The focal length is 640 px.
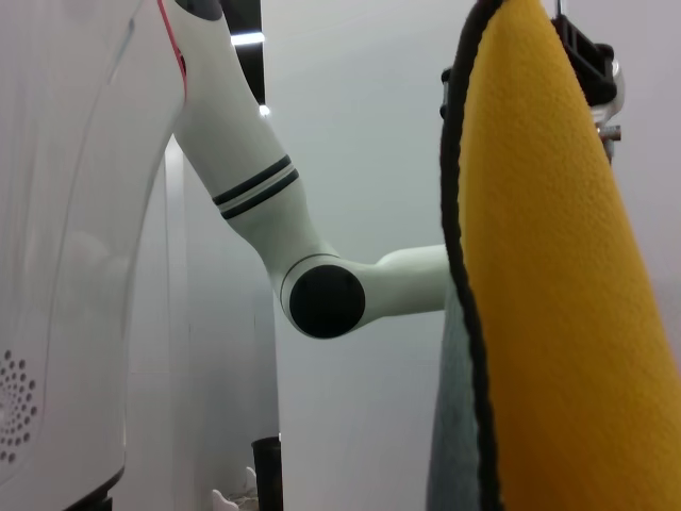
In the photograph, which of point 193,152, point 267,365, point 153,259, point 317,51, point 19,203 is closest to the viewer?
point 19,203

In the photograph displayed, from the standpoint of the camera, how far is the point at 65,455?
10.54 inches

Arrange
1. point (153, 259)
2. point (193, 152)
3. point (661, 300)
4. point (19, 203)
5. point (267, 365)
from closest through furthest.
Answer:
1. point (19, 203)
2. point (193, 152)
3. point (661, 300)
4. point (153, 259)
5. point (267, 365)

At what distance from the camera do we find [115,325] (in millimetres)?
311

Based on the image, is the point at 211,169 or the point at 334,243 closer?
the point at 211,169

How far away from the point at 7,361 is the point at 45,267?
0.131ft

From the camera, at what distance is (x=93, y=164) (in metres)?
0.292

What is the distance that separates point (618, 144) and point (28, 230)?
2.210 ft

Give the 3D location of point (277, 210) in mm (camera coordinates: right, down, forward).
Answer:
(-57, -39, 521)

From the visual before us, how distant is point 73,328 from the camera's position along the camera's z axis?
0.274m

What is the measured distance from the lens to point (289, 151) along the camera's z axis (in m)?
0.873

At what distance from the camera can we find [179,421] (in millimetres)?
2701

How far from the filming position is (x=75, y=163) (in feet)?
0.910

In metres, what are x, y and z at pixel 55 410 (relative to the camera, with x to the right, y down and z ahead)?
(-0.117, 0.061, 0.261)

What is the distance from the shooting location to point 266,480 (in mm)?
2849

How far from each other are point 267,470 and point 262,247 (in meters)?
2.508

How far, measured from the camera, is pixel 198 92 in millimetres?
462

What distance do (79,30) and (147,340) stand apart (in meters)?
2.347

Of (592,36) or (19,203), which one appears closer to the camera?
(19,203)

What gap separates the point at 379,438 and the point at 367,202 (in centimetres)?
30.1

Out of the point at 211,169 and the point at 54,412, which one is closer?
the point at 54,412

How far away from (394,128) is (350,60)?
0.364 feet

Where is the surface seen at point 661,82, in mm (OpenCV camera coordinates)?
(356, -199, 740)
